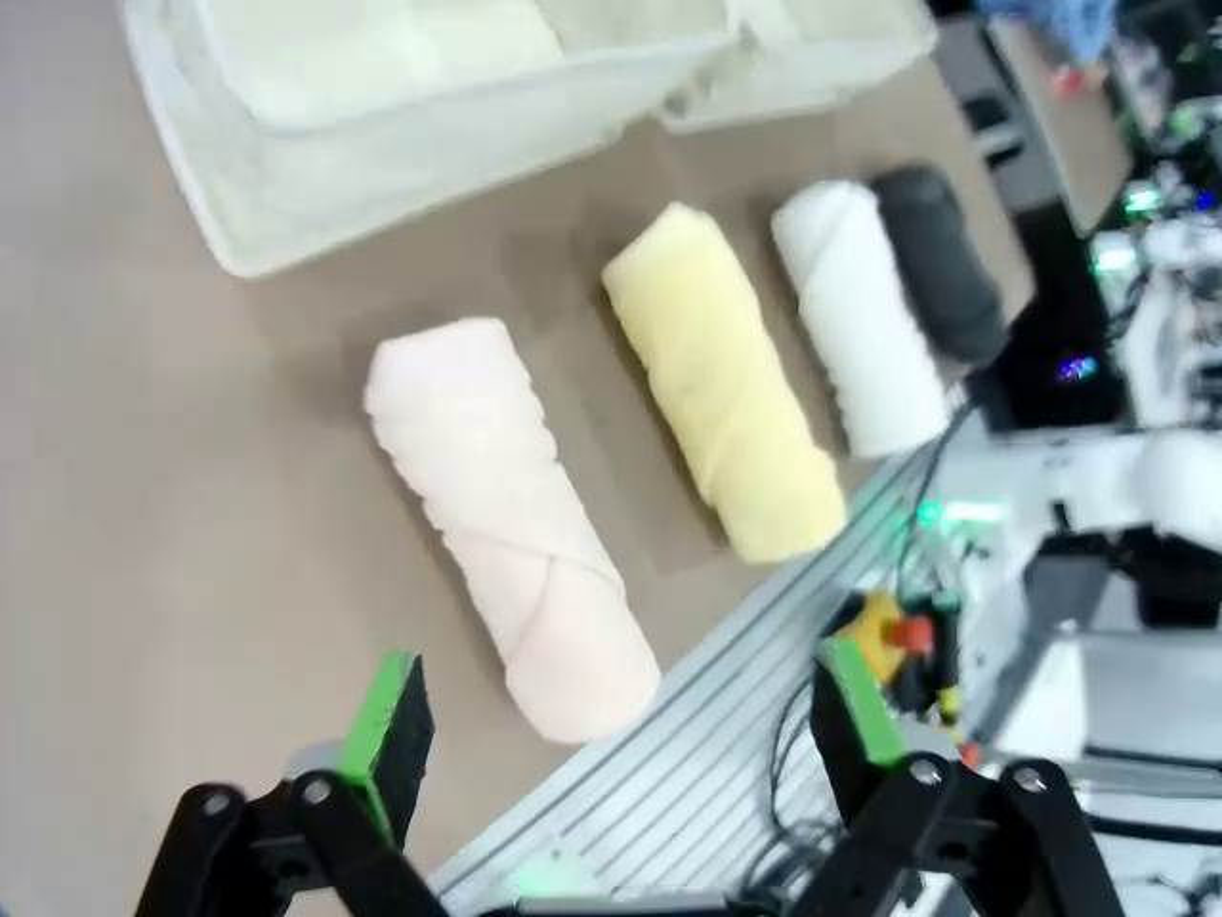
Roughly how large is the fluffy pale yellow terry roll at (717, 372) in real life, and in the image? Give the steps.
Real span ≈ 21.0 cm
Opposite edges: (649, 228), (802, 552)
Span in pixels = √((802 − 649)² + (552 − 228)²) = 358 px
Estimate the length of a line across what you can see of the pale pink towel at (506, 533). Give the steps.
Real span ≈ 6.4 cm
Opposite edges: (455, 557), (579, 501)
Span in pixels = √((579 − 455)² + (557 − 501)²) = 136 px
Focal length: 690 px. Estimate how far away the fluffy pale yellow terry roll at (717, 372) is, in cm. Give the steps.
Distance from the camera = focal length × real span / span in pixels = 690 × 21.0 / 358 = 40.5 cm
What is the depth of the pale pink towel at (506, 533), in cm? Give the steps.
Distance from the camera = focal length × real span / span in pixels = 690 × 6.4 / 136 = 32.5 cm
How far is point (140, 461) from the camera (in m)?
0.28
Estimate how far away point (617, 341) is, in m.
0.43
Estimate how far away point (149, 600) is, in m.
0.27
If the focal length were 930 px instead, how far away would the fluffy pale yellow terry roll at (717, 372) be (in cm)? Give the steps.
Distance from the camera = focal length × real span / span in pixels = 930 × 21.0 / 358 = 54.6 cm
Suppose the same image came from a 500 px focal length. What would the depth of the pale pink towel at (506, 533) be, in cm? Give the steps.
Distance from the camera = focal length × real span / span in pixels = 500 × 6.4 / 136 = 23.5 cm
